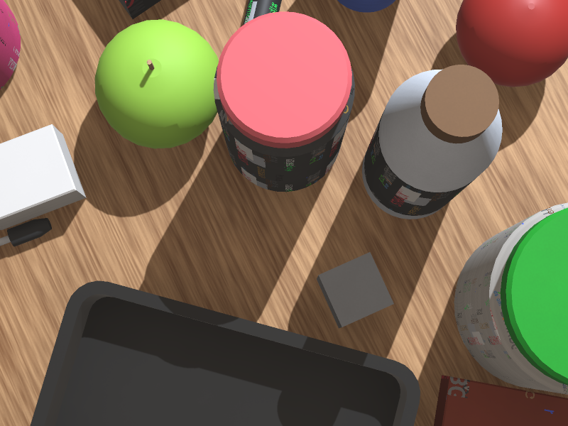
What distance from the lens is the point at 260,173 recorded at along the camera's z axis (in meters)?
0.498

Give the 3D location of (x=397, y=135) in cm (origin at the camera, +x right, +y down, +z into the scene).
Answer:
(5.0, -3.4, 42.8)

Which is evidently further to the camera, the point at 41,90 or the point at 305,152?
the point at 41,90

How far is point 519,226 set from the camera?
17.63 inches

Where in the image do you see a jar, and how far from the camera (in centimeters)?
(284, 99), 42.6 centimeters

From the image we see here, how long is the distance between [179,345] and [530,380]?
0.625ft

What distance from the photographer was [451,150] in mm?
412

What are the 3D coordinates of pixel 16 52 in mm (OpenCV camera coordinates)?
(-151, -90, 547)

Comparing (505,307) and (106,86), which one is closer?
(505,307)

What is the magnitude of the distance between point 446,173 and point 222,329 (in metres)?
0.172

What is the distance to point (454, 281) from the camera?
541mm

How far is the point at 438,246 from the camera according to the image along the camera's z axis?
0.544 meters

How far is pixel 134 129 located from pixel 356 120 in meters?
0.129

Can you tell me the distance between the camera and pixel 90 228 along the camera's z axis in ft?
1.788

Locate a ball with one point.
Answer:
[514,38]

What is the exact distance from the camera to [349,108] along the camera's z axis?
0.445m

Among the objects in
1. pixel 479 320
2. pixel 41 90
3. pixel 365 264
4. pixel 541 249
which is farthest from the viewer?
pixel 41 90

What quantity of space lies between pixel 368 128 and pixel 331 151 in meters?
0.077

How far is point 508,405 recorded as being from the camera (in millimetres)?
505
